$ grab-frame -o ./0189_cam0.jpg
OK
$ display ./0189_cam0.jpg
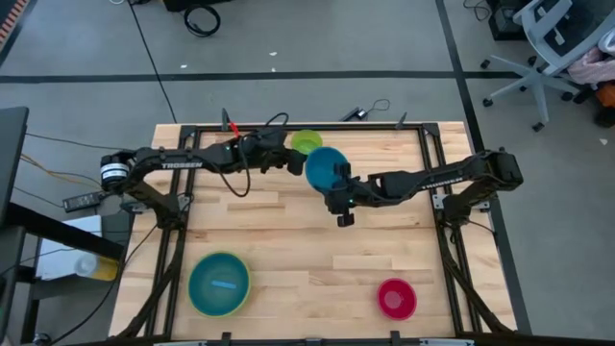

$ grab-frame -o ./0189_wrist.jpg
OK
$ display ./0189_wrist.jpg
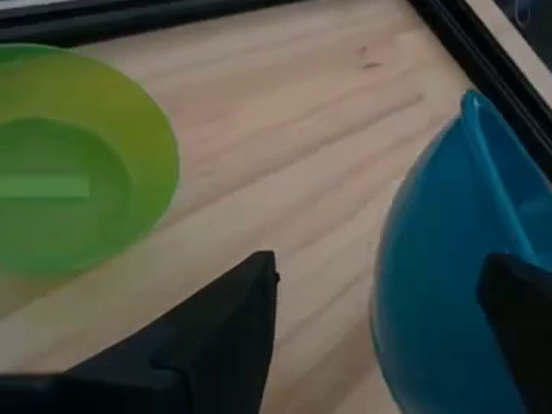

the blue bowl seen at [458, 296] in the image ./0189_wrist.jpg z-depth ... 12 cm.
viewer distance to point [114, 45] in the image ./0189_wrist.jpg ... 33 cm.
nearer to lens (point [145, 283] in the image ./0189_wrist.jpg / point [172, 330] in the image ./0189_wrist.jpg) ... Point [172, 330] in the image ./0189_wrist.jpg.
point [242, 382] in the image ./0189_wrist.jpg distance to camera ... 8 cm.
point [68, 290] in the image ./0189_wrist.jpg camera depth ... 26 cm.
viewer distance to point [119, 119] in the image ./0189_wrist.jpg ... 29 cm.
